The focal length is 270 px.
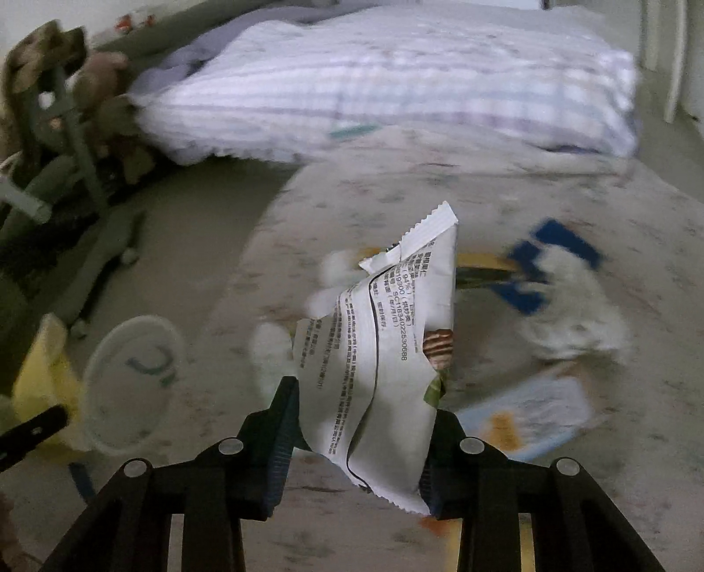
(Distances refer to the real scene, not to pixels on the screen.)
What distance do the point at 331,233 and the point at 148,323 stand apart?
299 mm

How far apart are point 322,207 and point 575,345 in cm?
29.0

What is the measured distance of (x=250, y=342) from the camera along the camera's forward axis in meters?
0.278

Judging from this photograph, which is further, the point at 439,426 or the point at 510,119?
the point at 510,119

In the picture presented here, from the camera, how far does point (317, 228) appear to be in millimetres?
327

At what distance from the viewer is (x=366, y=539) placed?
155 mm

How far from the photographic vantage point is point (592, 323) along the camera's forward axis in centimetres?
15.1

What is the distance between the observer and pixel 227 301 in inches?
12.57

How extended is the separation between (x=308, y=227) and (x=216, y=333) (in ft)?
0.509

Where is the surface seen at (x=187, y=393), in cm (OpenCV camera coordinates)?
(-16.4, 10.6, 26.0)

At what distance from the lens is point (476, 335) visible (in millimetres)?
211

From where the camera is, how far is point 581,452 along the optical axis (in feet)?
0.446

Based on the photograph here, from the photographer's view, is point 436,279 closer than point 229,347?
Yes

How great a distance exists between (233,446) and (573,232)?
11.78 inches

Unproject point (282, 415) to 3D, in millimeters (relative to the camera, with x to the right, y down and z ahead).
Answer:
(-21, 41, 89)

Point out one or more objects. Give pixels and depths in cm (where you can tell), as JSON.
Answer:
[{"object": "floral cloth", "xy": [440, 198]}, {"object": "white printed snack wrapper", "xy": [387, 352], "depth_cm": 9.6}, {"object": "light-blue card", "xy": [533, 414], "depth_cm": 15.8}]

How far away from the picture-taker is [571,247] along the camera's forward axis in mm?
211

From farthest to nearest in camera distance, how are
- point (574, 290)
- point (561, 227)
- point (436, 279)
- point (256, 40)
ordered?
1. point (256, 40)
2. point (561, 227)
3. point (574, 290)
4. point (436, 279)
